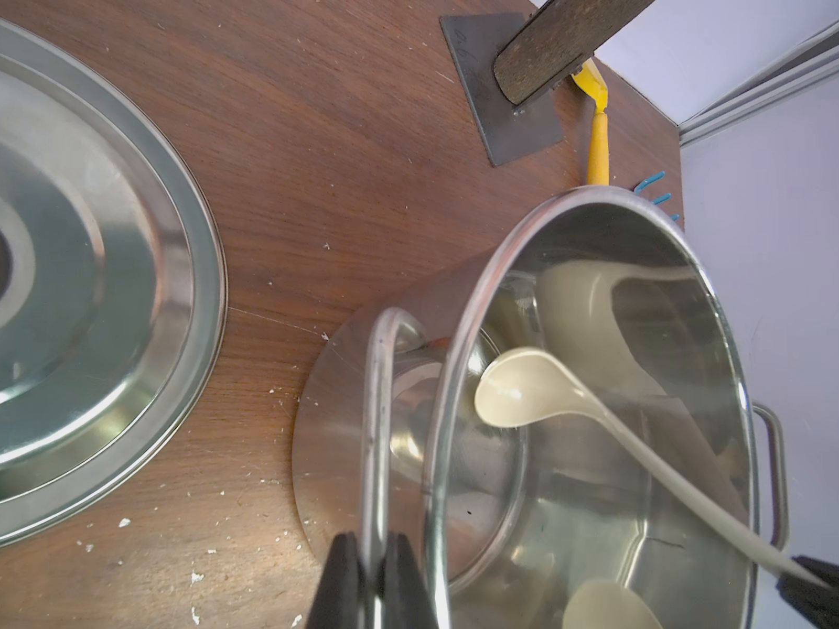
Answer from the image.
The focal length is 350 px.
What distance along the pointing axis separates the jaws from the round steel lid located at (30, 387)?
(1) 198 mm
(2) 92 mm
2
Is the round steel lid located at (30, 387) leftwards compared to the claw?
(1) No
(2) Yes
2
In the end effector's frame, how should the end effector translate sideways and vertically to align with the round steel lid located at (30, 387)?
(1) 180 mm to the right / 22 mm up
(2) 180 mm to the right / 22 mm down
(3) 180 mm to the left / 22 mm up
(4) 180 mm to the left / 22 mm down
4
